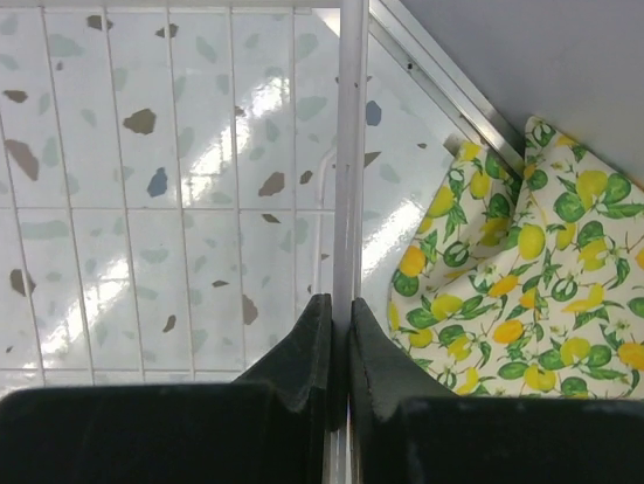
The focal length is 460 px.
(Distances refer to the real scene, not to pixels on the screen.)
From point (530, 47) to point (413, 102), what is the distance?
0.259ft

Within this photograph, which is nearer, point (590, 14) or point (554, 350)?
point (590, 14)

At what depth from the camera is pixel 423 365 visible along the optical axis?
34.2 centimetres

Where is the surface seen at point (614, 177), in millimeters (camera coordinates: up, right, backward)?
(42, 188, -286)

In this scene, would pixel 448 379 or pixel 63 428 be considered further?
pixel 448 379

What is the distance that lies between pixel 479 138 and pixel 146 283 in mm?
256

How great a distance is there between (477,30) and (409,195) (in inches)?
4.41

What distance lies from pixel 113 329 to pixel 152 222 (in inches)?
3.16

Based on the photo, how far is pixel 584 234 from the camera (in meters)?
0.303

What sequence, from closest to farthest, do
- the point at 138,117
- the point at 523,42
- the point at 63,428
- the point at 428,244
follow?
1. the point at 63,428
2. the point at 523,42
3. the point at 138,117
4. the point at 428,244

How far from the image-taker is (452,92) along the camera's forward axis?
0.323 meters

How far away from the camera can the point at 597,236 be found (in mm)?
304

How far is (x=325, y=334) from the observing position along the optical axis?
4.25 inches

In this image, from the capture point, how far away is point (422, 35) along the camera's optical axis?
0.312m

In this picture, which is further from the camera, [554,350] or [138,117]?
[554,350]

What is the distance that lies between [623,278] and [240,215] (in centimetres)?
26.7

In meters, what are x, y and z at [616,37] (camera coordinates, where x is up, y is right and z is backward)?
(0.094, 0.135, -0.204)

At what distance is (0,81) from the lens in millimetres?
279

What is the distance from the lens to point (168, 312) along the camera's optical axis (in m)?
0.321

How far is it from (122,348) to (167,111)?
165mm

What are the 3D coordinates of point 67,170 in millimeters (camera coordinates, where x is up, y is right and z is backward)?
(45, -159, -294)

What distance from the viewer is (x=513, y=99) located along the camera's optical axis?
32.0 cm

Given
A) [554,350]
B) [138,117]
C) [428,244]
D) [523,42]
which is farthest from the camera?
[554,350]
